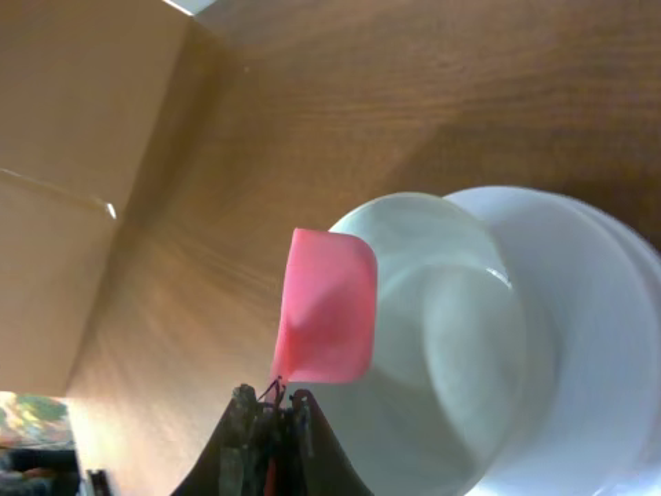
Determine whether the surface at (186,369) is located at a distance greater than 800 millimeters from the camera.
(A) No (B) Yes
A
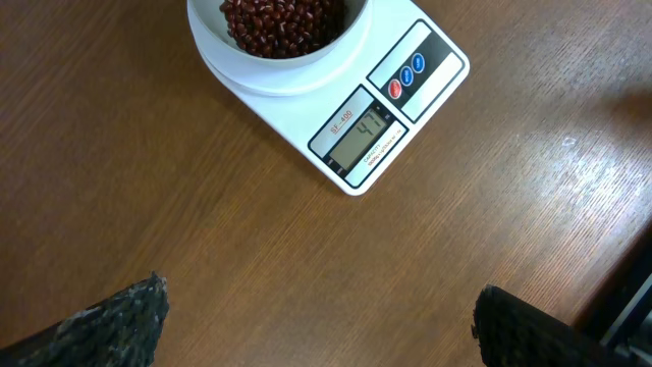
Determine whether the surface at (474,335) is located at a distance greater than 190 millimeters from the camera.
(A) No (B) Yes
B
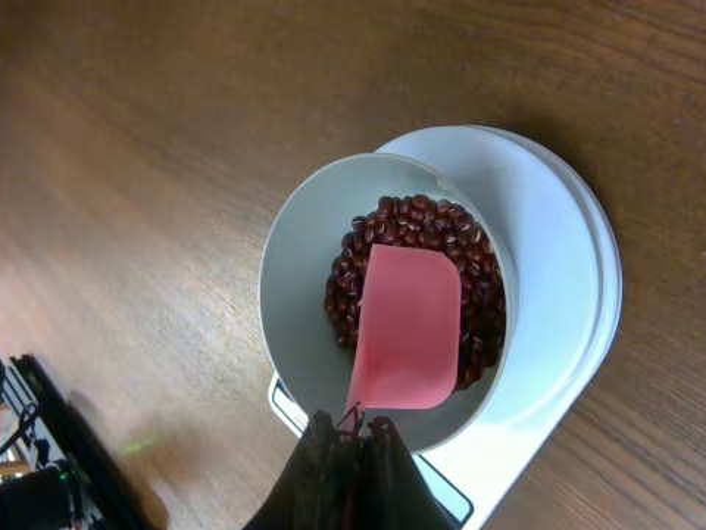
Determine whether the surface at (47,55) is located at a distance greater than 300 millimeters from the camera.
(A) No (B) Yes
B
